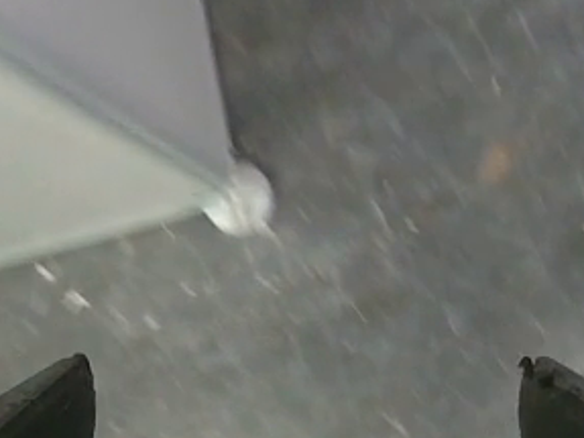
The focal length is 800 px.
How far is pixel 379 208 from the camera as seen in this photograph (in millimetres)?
399

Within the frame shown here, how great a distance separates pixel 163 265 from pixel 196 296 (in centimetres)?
2.5

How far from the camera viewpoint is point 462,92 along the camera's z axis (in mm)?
399

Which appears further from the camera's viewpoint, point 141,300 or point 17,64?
point 141,300

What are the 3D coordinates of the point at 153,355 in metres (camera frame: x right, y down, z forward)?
(-0.073, 0.072, 0.415)

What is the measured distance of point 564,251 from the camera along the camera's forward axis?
0.372 m

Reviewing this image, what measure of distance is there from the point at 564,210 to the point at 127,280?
0.743ft

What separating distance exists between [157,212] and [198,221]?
2.5cm

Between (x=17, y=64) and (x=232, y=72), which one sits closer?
(x=17, y=64)

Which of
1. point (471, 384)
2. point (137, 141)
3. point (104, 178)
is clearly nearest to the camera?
point (137, 141)

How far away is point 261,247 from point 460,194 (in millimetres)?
104

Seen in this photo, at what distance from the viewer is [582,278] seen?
36.8cm

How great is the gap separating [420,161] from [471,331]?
3.44 inches

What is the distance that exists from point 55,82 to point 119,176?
0.311 feet

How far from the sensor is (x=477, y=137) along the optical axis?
0.393 meters

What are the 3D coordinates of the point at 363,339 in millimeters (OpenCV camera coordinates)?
(35, 60, 389)

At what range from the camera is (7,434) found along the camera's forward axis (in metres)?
0.107

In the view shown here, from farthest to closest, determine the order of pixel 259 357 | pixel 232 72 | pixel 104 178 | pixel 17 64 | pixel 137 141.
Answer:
1. pixel 232 72
2. pixel 259 357
3. pixel 104 178
4. pixel 137 141
5. pixel 17 64

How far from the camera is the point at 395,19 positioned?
415 mm

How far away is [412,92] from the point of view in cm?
40.5

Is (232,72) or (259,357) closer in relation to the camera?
(259,357)

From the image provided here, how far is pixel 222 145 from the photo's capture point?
0.402m

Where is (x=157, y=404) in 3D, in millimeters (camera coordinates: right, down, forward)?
(-70, 97, 410)
